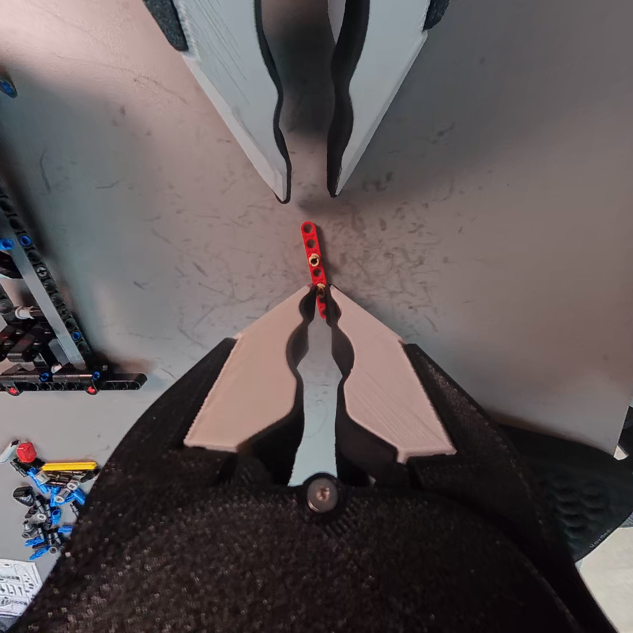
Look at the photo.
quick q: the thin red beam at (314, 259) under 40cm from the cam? Yep.
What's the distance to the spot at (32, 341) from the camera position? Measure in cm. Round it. 15
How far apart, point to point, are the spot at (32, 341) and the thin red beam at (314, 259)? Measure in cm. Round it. 16
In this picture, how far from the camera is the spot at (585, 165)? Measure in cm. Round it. 13
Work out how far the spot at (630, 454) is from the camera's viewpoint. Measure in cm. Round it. 31
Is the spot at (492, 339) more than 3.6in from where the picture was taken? Yep.
